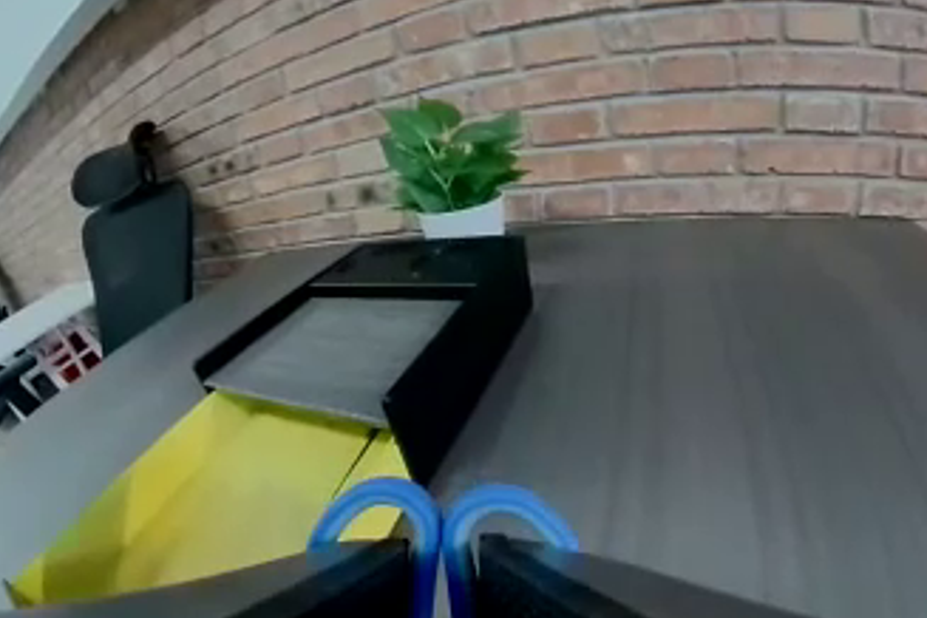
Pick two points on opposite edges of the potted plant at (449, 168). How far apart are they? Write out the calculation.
True size ≈ 13.5 cm
Endpoints: (392, 168), (520, 168)
Size in pixels = 520 - 392 = 128 px
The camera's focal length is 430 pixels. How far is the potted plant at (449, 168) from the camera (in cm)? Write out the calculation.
Distance = focal length * true size / size in pixels = 430 * 13.5 / 128 = 45.4 cm
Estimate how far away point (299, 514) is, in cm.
24.7
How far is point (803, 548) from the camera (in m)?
0.162
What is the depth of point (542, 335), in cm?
37.5
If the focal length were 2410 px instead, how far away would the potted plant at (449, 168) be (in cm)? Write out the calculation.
Distance = focal length * true size / size in pixels = 2410 * 13.5 / 128 = 254.2 cm
